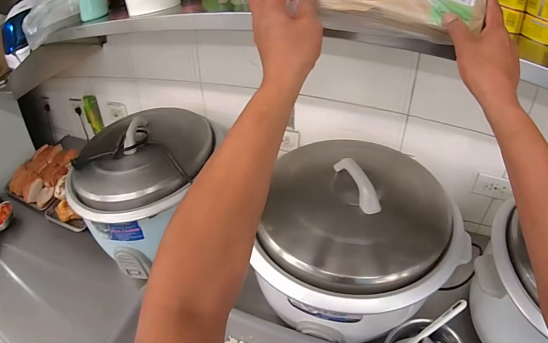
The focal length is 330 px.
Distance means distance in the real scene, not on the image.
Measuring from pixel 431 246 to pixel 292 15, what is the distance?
480mm

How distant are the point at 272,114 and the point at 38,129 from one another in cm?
162.3

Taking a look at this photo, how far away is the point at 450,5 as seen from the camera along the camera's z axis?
0.31 meters

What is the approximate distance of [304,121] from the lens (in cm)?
92.2

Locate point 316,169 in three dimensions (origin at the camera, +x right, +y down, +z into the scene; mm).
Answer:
(85, -4, 653)

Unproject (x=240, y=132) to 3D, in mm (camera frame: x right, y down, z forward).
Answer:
(-31, -36, 301)

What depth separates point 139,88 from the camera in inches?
43.04

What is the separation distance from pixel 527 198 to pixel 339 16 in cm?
29.3

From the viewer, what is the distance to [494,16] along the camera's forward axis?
0.896 feet

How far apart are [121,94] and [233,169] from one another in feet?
3.50

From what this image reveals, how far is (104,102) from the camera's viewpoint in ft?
3.92

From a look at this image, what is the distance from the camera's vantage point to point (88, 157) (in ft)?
2.33

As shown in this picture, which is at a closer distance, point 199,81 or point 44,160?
point 199,81

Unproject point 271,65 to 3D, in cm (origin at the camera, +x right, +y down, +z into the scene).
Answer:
(-0.5, -10.8, 32.5)

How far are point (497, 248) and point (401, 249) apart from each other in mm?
190

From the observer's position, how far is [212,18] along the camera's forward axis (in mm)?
812

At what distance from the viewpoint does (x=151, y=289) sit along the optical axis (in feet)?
0.80

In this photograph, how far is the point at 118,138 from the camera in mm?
713

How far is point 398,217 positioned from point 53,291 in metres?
0.96
